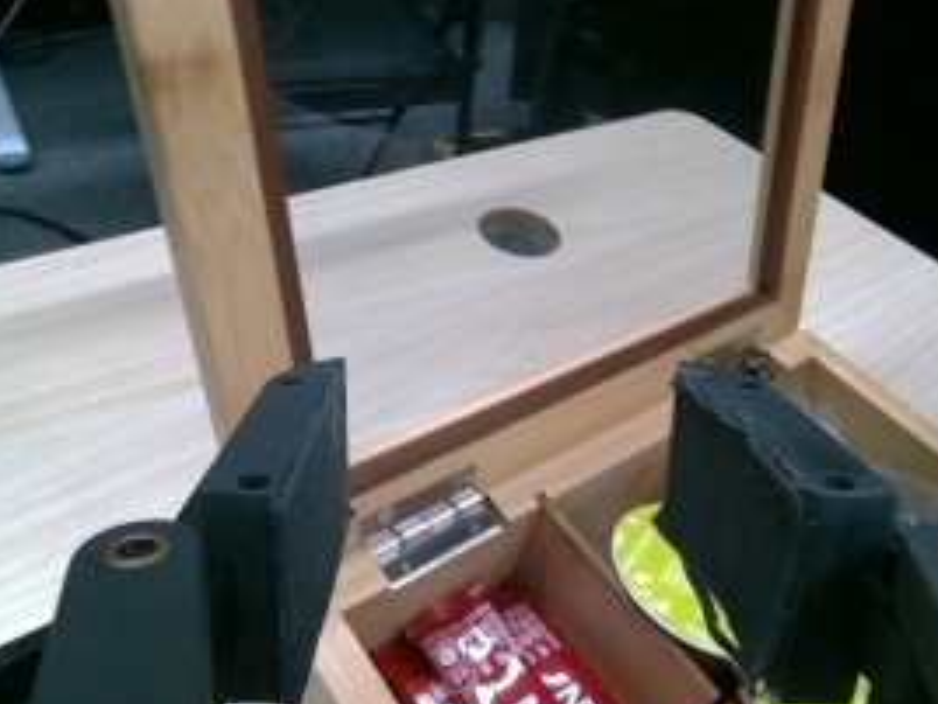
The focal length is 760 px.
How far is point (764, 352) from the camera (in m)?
0.284
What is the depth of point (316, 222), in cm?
17.3
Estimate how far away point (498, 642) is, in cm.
20.8
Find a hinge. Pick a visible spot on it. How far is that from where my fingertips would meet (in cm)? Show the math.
Where the fingertips would meet: at (517, 429), depth ≈ 11.2 cm
Hinge: at (432, 530), depth ≈ 20.7 cm
Ahead = object depth - fingertip depth = 20.7 - 11.2 = 9.5 cm
Right of the fingertips ≈ -1.4 cm
Down from the fingertips ≈ 3.3 cm
Total distance = √(ahead² + right² + down²) = √(9.5² + (-1.4)² + 3.3²) = 10.2 cm
